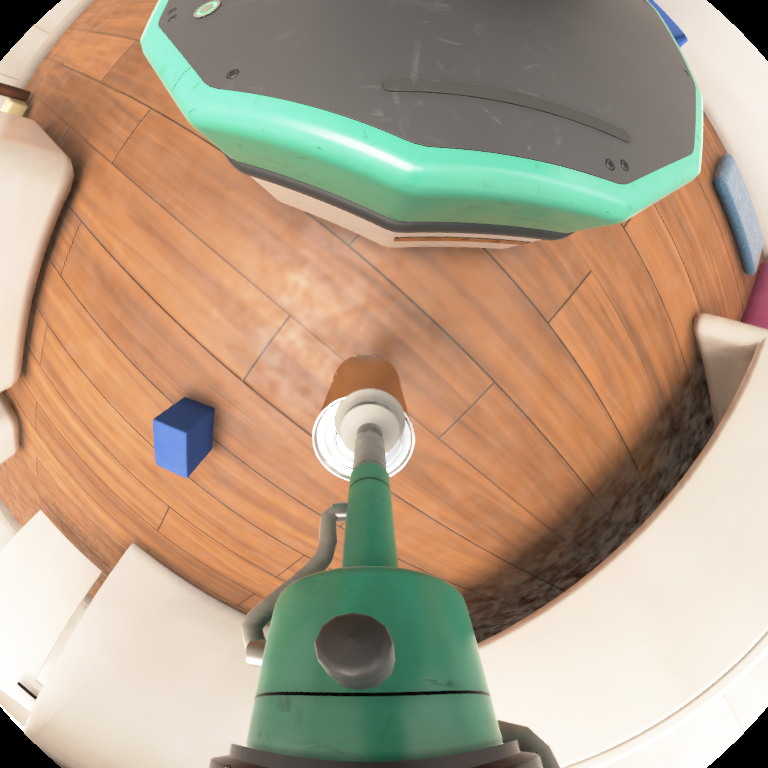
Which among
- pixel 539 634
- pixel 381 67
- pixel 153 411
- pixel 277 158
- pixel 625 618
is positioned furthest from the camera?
pixel 153 411

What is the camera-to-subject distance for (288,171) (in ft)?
0.542

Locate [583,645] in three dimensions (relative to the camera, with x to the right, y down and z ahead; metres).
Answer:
(0.277, 0.363, 0.240)

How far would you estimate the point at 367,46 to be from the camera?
9.0 centimetres

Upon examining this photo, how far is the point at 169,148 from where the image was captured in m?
0.281

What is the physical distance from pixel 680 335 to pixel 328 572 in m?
0.733

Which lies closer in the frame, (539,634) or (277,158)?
(277,158)

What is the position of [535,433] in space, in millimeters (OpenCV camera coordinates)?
(250, 82, 451)

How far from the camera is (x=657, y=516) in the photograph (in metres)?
0.286

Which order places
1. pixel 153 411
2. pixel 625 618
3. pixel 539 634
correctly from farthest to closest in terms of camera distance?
pixel 153 411
pixel 539 634
pixel 625 618

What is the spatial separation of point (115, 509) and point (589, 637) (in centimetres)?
97.8

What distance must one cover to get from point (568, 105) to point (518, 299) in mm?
297

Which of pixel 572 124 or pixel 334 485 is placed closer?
pixel 572 124

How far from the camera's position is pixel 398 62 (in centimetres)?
9.5

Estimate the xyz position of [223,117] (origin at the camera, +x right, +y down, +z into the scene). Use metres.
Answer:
(-0.089, -0.148, 0.104)

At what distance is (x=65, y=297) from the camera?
33.4 centimetres

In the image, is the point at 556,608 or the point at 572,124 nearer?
the point at 572,124

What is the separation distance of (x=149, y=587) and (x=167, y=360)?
59.1 centimetres

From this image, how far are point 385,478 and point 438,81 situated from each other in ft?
0.658

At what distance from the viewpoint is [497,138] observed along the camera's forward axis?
11.2cm

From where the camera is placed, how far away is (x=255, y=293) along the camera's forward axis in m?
0.368

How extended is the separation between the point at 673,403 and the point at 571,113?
0.674m

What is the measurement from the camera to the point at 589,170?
115 mm
